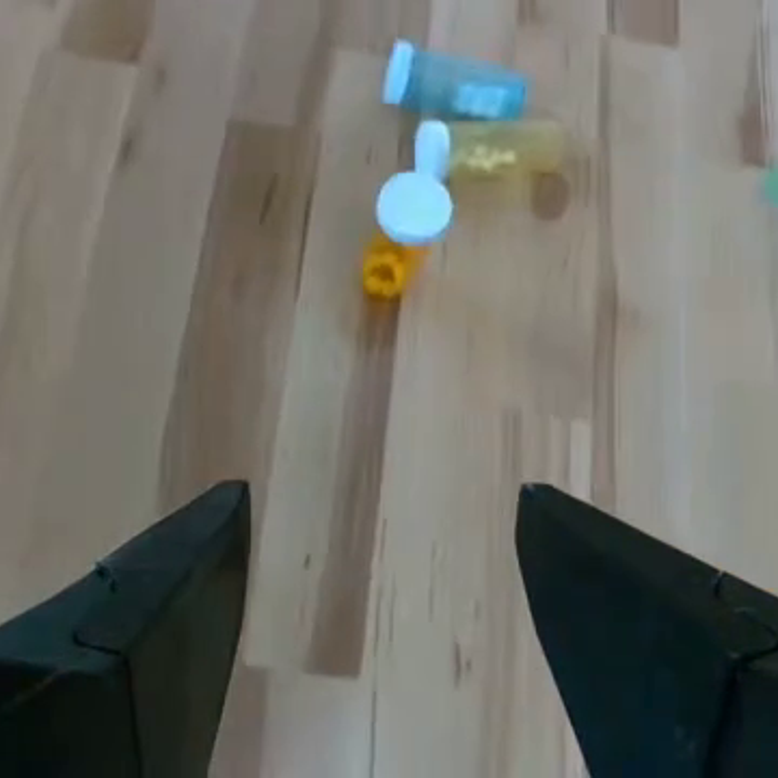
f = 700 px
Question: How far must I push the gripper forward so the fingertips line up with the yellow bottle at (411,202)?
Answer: Approx. 6.2 inches.

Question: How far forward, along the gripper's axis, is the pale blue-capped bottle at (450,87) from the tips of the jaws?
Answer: 9.8 inches in the pointing direction.

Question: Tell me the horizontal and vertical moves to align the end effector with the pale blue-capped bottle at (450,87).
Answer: I'd say 1.7 inches to the right and 3.1 inches up.

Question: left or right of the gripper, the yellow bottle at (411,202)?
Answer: Right, as far as I can tell.

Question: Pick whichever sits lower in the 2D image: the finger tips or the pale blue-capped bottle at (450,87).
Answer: The finger tips are lower in the 2D image.

